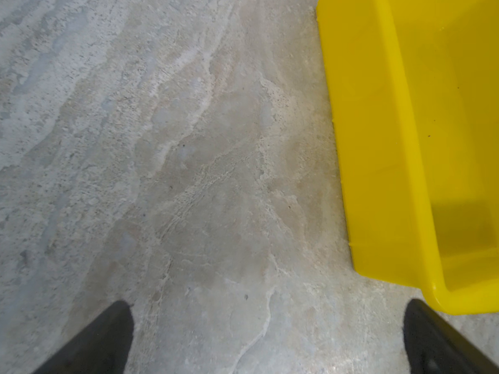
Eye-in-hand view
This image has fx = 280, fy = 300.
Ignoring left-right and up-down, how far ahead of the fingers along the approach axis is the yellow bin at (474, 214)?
0.139 m

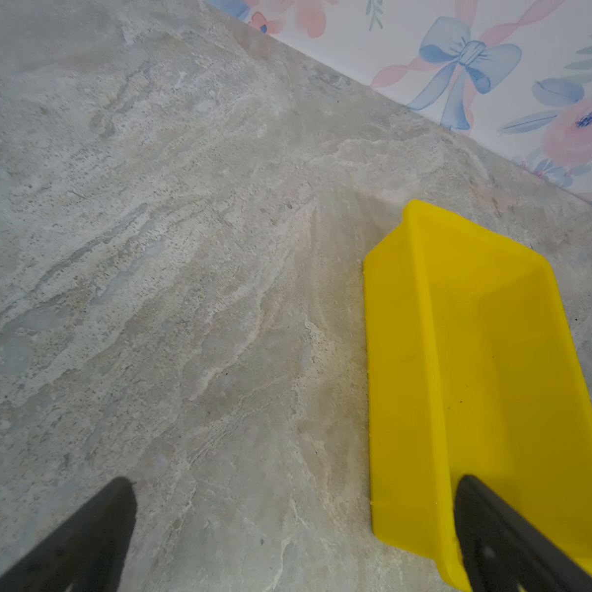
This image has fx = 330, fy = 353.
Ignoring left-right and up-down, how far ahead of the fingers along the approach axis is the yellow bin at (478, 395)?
0.181 m

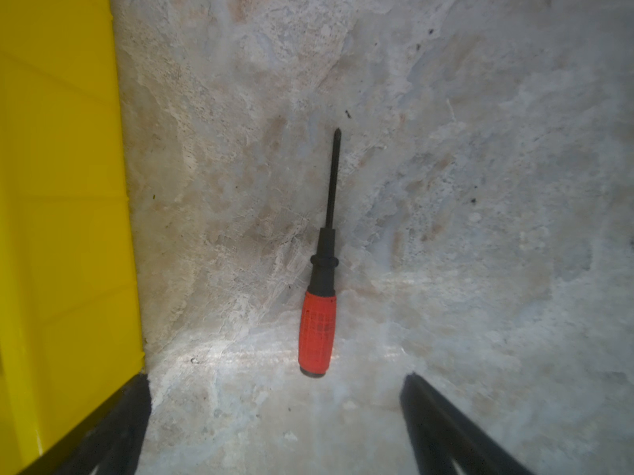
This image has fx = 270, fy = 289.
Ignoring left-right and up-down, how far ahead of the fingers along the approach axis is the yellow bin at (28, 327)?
0.011 m

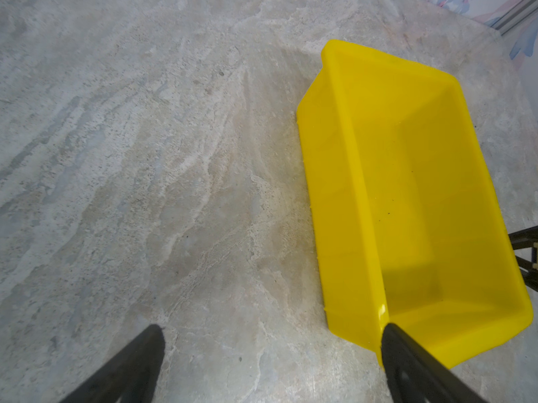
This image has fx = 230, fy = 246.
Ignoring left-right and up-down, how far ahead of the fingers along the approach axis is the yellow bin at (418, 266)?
0.135 m

